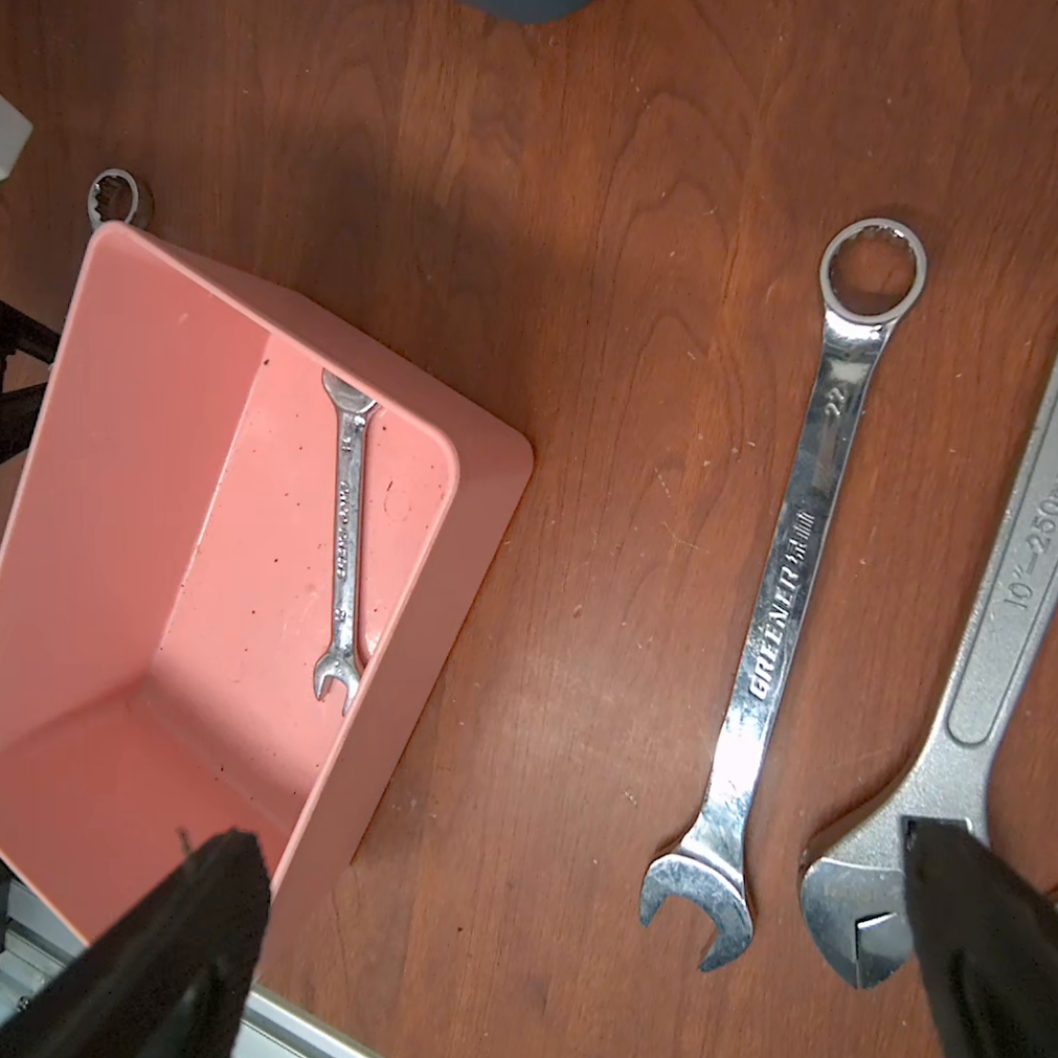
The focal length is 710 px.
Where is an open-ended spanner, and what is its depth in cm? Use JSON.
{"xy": [698, 870], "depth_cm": 26.7}
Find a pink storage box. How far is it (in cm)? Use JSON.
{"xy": [139, 726], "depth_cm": 34.7}
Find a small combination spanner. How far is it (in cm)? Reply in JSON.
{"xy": [342, 595], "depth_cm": 31.1}
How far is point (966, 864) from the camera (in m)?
0.090
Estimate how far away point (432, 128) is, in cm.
28.2
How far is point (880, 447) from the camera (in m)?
0.238
